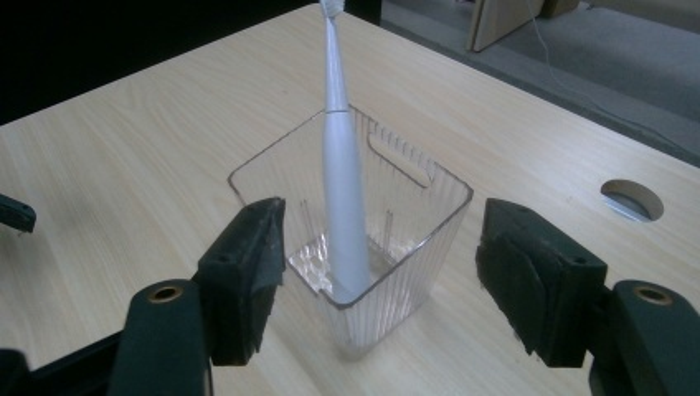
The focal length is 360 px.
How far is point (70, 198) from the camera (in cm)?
34.4
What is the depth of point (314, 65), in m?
0.479
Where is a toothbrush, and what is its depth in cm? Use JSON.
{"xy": [349, 256], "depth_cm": 22.1}
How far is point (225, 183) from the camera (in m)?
0.348
